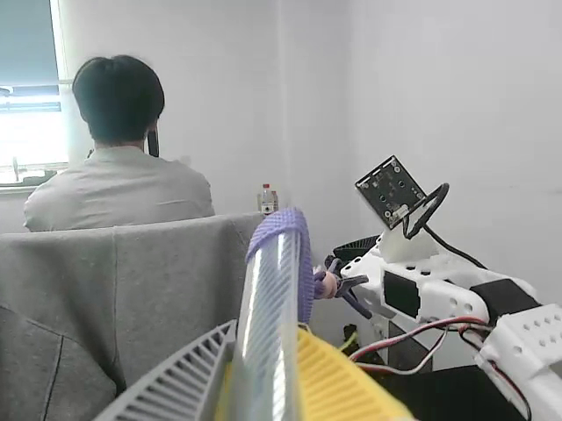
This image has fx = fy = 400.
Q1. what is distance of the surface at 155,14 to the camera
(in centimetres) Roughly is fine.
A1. Depth: 189 centimetres.

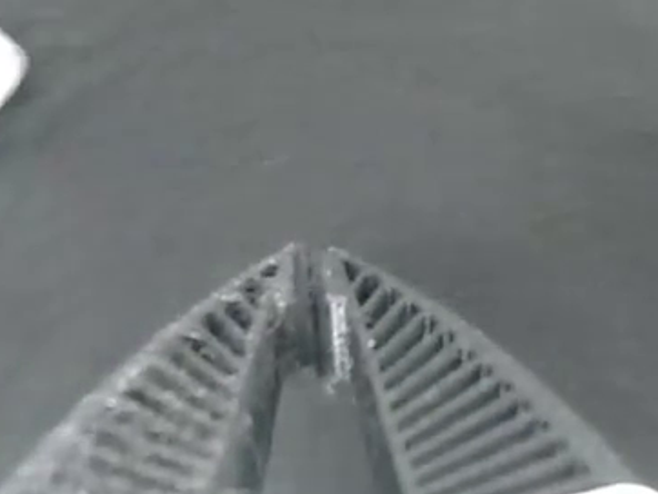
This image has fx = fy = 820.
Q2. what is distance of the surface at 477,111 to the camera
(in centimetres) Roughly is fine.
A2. Depth: 20 centimetres.

